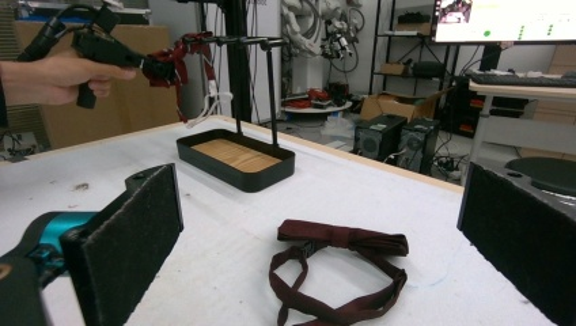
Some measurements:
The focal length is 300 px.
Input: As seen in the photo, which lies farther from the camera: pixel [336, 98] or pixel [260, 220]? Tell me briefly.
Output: pixel [336, 98]
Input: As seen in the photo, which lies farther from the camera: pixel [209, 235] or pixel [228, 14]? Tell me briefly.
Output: pixel [228, 14]
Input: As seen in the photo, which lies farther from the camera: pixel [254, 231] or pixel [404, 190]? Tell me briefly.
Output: pixel [404, 190]
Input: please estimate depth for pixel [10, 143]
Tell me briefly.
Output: Approximately 190 cm.
